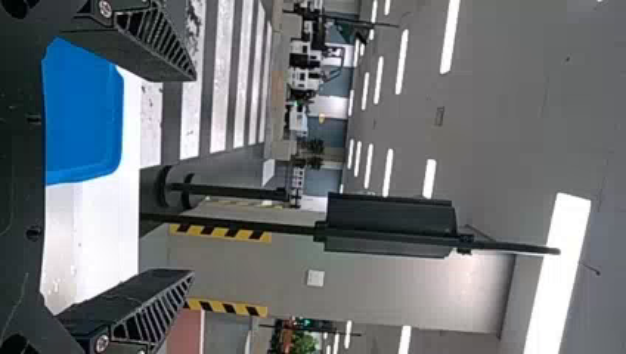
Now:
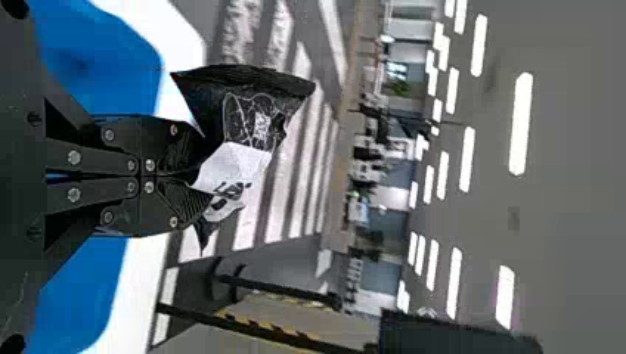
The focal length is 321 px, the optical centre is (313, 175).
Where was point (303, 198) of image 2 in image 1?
[243, 108]
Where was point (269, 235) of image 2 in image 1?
[213, 145]
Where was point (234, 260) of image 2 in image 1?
[181, 169]
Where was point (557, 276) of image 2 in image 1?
[469, 161]
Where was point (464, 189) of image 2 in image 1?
[397, 92]
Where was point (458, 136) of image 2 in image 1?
[394, 39]
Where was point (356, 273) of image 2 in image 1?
[299, 181]
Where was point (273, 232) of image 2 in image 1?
[217, 142]
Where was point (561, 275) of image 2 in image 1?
[473, 159]
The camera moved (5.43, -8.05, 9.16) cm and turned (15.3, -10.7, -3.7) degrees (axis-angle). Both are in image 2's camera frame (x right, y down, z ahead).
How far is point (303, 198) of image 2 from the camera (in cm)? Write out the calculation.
In image 1: (243, 108)
Lens distortion: small
Corrected for the turn = (243, 108) rotated by (-15.3, 10.7, 3.7) degrees = (307, 193)
Shift in y = 193 - 198 = -5 px, too small to triangulate
Depth by eye ≈ 468.2 cm
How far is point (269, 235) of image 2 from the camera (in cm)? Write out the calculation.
In image 1: (213, 145)
Lens distortion: small
Corrected for the turn = (213, 145) rotated by (-15.3, 10.7, 3.7) degrees = (275, 227)
Shift in y = 227 - 235 = -8 px, too small to triangulate
Depth by eye ≈ 340.0 cm
